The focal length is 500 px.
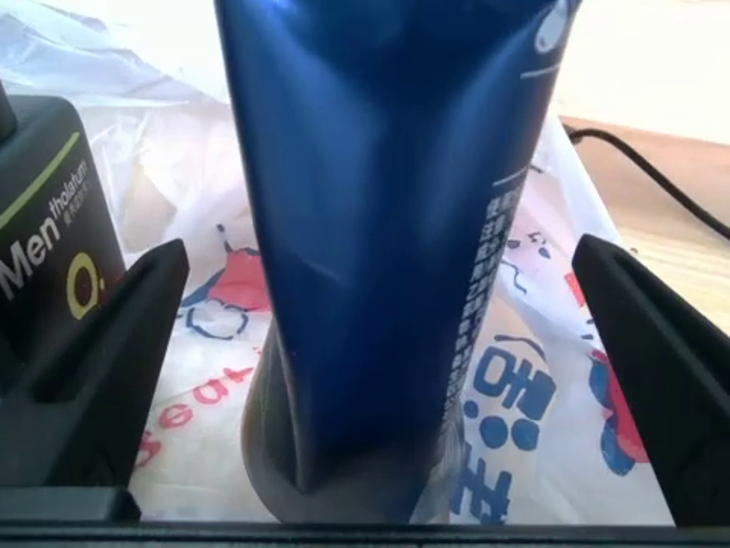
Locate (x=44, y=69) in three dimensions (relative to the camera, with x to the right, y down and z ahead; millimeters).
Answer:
(-107, -69, 161)

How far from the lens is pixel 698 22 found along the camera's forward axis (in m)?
0.32

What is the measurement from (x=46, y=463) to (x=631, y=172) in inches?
13.55

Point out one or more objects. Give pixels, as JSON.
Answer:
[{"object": "blue tube", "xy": [380, 229]}]

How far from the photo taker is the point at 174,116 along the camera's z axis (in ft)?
0.66

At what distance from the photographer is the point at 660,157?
338 millimetres

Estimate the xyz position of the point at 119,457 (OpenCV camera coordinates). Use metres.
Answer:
(-0.041, 0.030, 0.080)

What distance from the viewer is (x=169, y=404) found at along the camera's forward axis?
0.16 meters

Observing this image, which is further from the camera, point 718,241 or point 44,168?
point 718,241

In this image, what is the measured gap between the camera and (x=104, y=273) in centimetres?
11.8

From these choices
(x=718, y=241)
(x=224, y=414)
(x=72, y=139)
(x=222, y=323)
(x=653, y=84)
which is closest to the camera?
(x=72, y=139)

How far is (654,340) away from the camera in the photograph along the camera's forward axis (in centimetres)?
9.2

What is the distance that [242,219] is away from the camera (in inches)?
8.41

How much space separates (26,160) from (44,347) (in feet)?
0.12

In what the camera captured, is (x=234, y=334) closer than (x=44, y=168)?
No

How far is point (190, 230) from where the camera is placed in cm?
21.2

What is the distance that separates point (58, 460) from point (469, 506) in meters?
0.10

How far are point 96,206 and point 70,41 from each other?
0.09m
